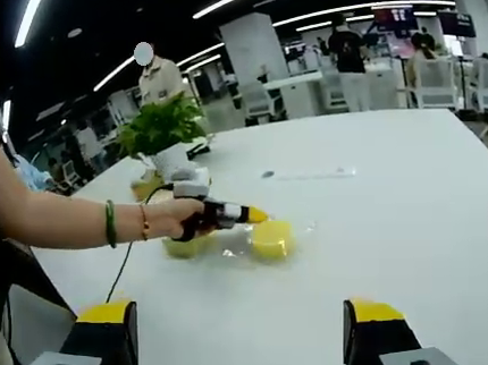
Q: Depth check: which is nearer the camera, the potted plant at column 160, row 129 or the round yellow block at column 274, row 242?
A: That's the round yellow block.
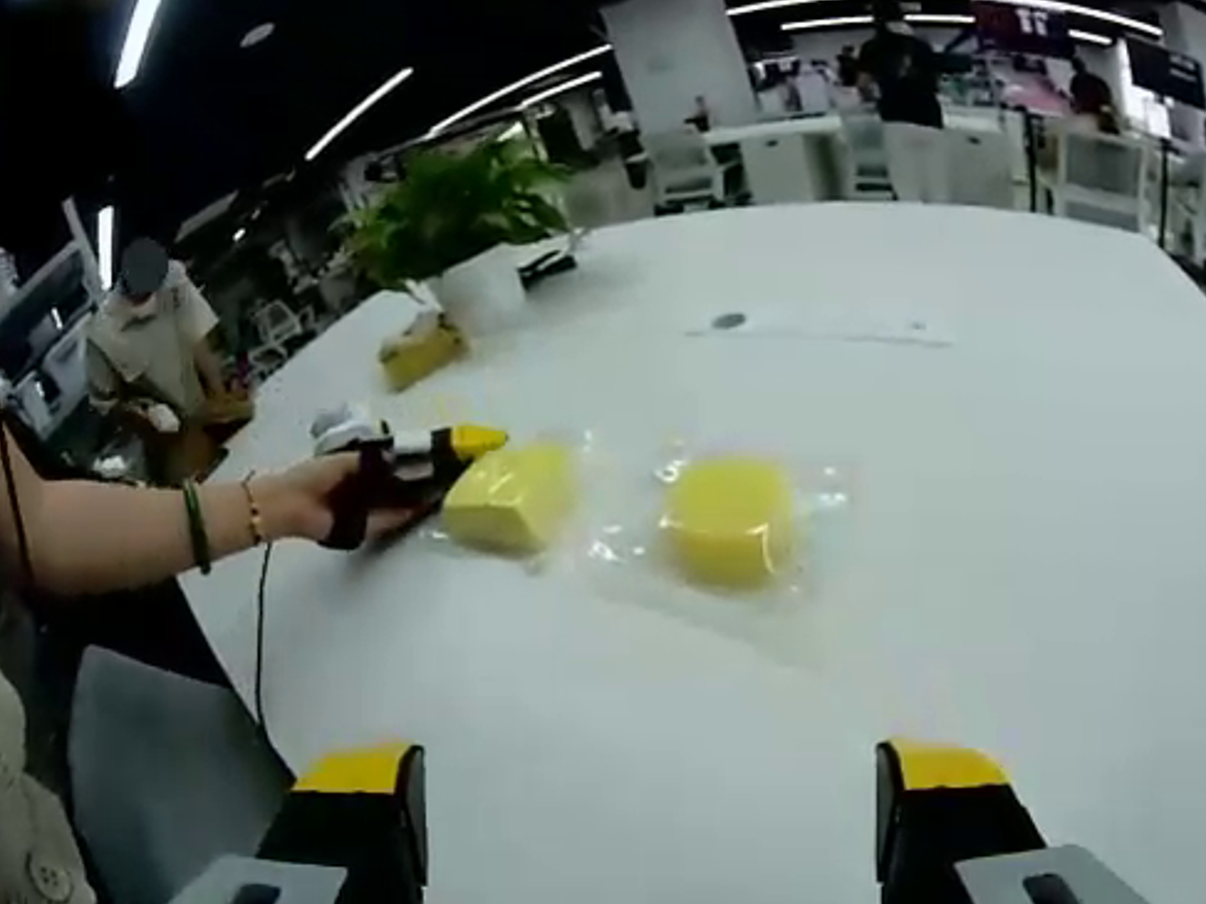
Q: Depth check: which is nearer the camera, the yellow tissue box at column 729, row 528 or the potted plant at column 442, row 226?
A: That's the yellow tissue box.
